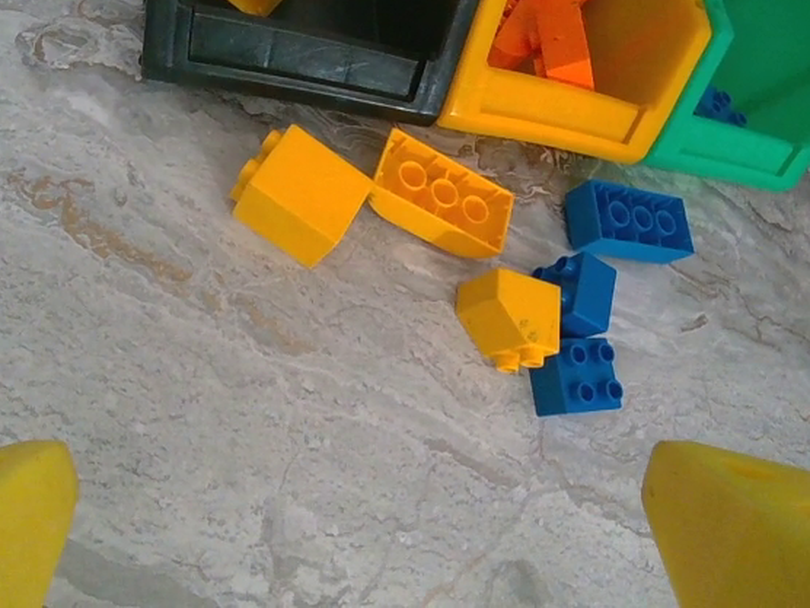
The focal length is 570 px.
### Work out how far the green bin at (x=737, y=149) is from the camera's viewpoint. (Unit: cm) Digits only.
30.6

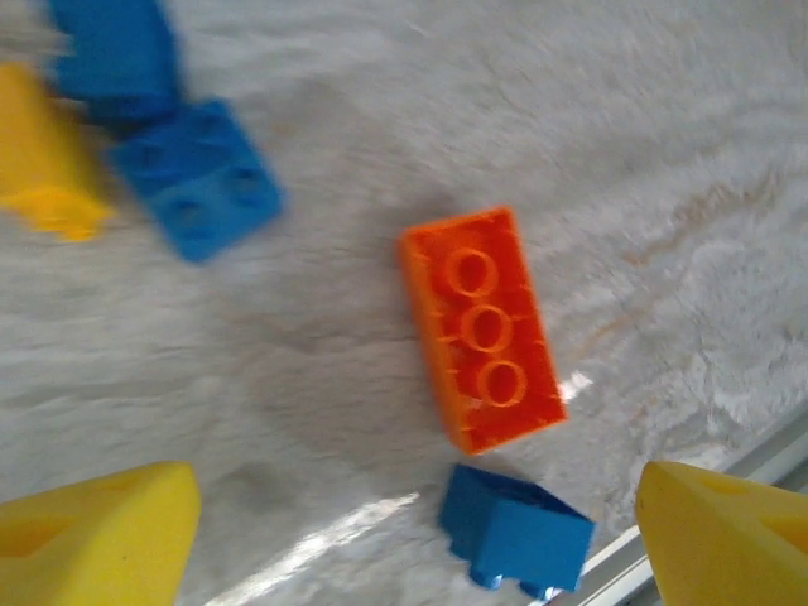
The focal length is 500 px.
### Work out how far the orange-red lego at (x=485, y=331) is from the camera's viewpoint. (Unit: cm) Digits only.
14.2

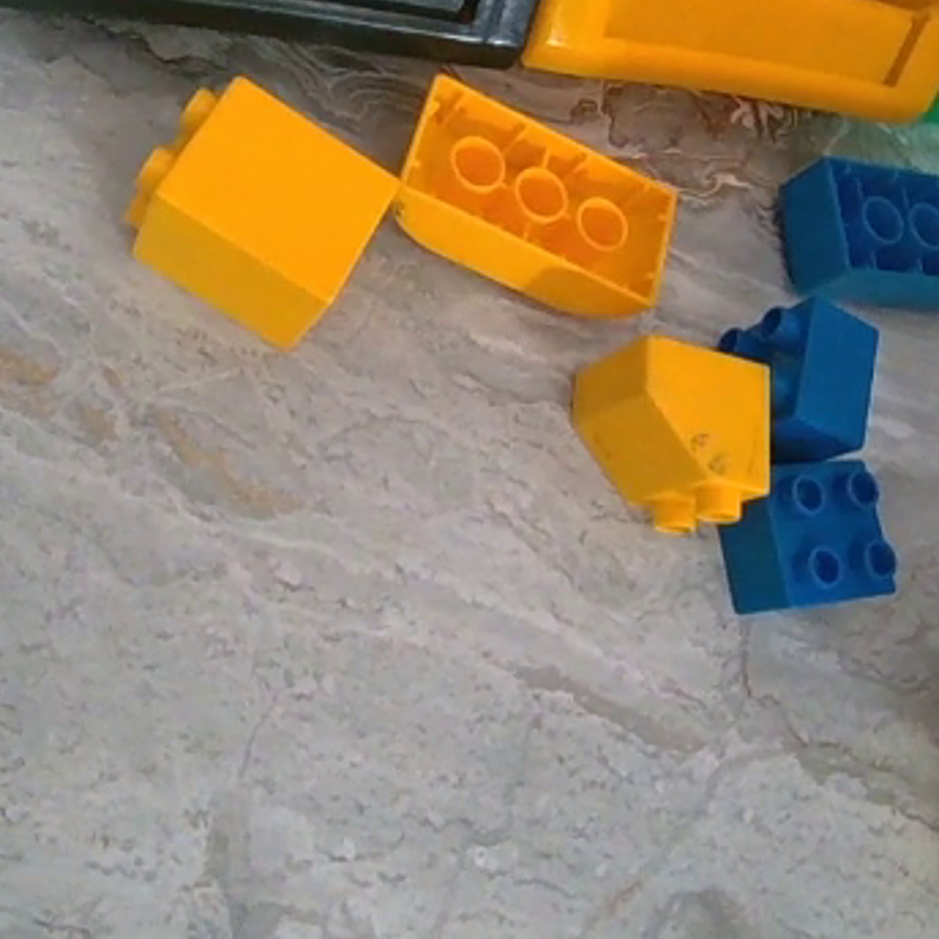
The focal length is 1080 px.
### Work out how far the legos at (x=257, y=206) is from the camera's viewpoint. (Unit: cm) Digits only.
20.1

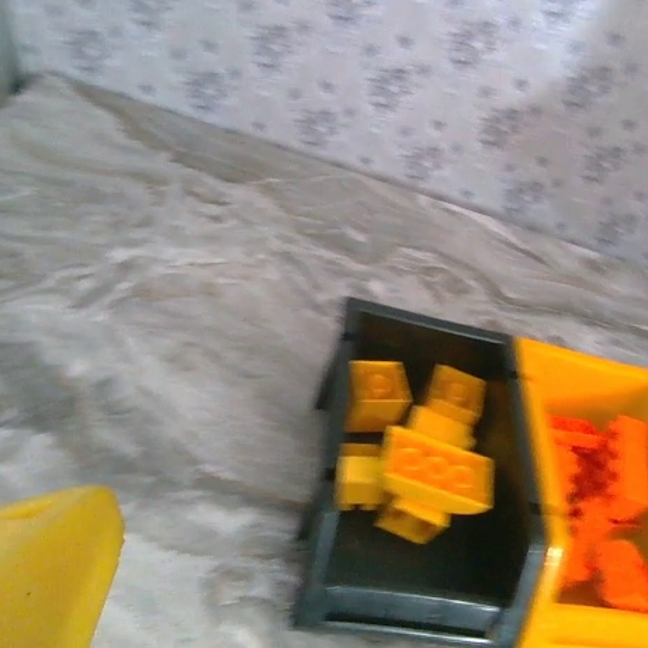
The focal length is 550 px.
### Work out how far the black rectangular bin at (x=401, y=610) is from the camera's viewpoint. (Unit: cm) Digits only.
27.7

